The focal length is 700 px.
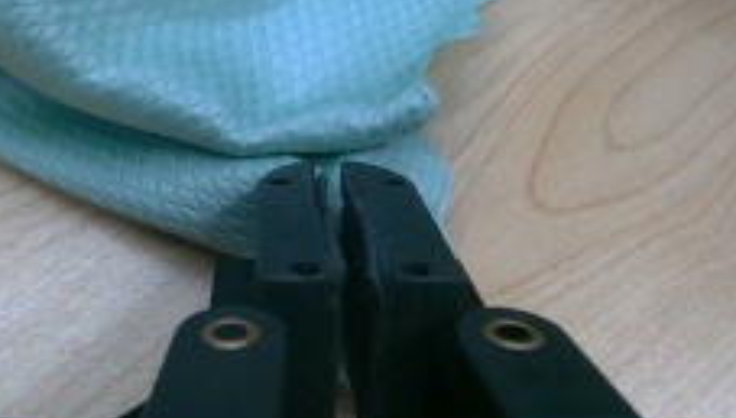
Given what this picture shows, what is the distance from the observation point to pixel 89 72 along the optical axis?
0.085 meters

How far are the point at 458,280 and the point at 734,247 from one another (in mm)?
82

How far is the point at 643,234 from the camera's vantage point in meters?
0.134

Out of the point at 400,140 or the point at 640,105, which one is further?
the point at 640,105

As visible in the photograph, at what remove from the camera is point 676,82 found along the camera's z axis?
151 mm

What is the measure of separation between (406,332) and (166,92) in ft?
0.145

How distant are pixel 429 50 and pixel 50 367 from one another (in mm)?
81

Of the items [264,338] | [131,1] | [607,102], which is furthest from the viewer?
[607,102]

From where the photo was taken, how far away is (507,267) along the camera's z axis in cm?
12.5

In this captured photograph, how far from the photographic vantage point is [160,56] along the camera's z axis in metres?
0.092

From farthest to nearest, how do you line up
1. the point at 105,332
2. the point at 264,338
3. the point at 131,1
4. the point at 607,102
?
the point at 607,102, the point at 105,332, the point at 131,1, the point at 264,338

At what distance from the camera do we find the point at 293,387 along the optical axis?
7.4 centimetres

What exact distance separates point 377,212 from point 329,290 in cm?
1.7

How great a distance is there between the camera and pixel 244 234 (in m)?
0.096

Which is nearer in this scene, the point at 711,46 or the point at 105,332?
the point at 105,332

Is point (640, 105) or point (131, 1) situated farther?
point (640, 105)

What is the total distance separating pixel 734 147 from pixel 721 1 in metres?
0.037

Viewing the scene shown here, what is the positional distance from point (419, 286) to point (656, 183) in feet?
0.266

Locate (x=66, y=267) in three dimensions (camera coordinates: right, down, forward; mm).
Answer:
(-51, 10, 112)

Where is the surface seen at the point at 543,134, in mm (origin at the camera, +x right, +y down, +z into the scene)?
(32, -14, 139)

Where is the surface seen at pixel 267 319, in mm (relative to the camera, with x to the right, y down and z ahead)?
(-10, 11, 69)

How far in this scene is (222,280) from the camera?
8.3 centimetres

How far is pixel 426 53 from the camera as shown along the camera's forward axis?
0.120 meters
